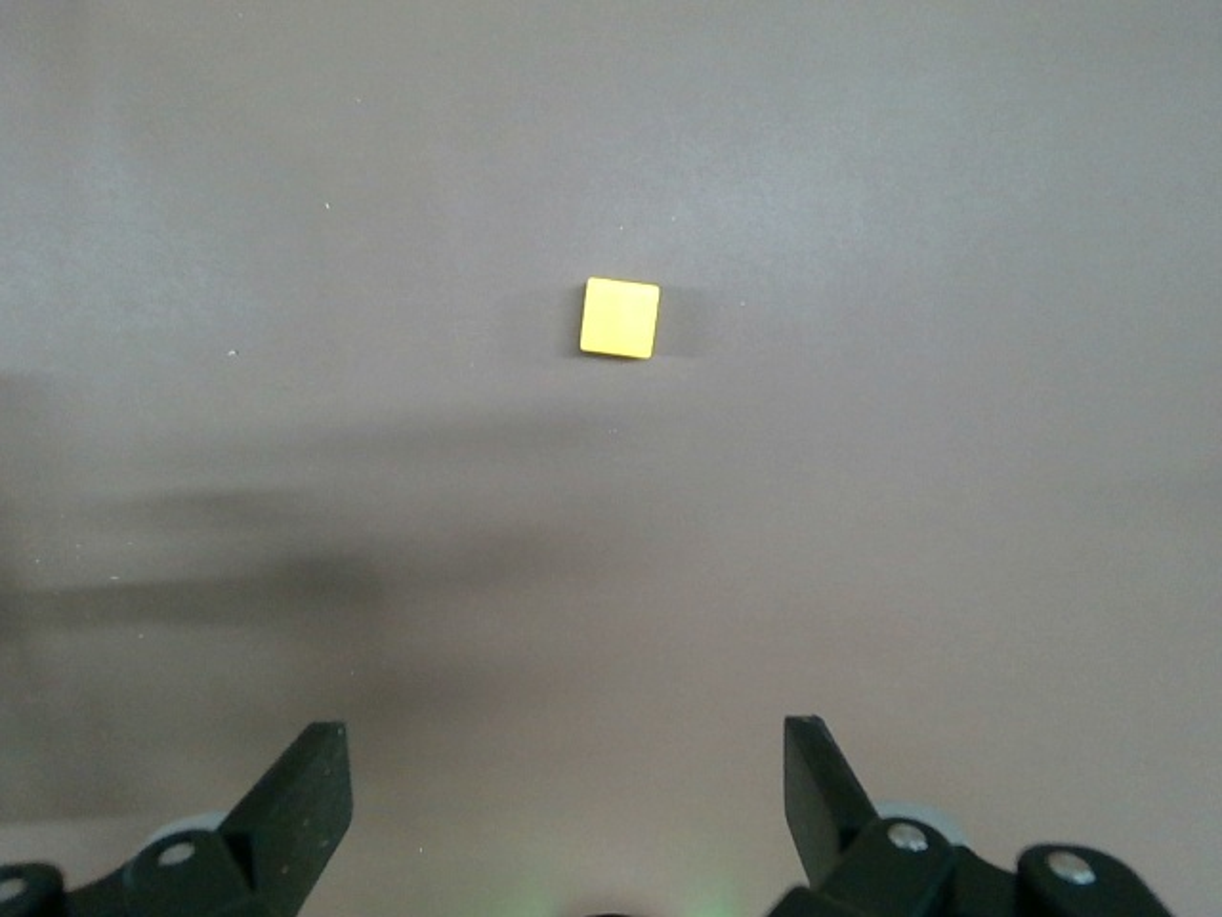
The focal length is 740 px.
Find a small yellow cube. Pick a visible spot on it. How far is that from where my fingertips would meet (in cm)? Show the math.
Where the fingertips would meet: pixel (567, 730), depth ≈ 16.4 cm
Small yellow cube: pixel (621, 306), depth ≈ 52.3 cm
Forward = object depth - fingertip depth = 52.3 - 16.4 = 35.9 cm
Right of the fingertips ≈ 1.5 cm
Down from the fingertips ≈ -16.9 cm
Straight-line distance = √(forward² + right² + down²) = √(35.9² + 1.5² + (-16.9)²) = 39.7 cm
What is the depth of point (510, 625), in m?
0.615
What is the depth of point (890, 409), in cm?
57.1
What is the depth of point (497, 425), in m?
0.580
